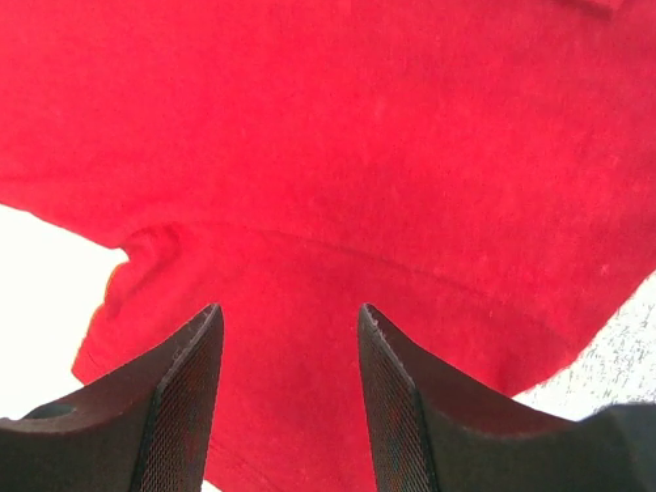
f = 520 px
Input: delta depth the spot at (301, 425) vs the spot at (440, 131)?
[a] 1.0 cm
[b] 3.4 cm
[c] 1.9 cm
Output: b
Input: delta depth the spot at (225, 475) vs the spot at (445, 58)?
[a] 5.2 cm
[b] 10.6 cm
Output: a
Input: Tell me if the spot at (337, 134) is beyond 14 cm from the camera.
[a] No
[b] Yes
Output: b
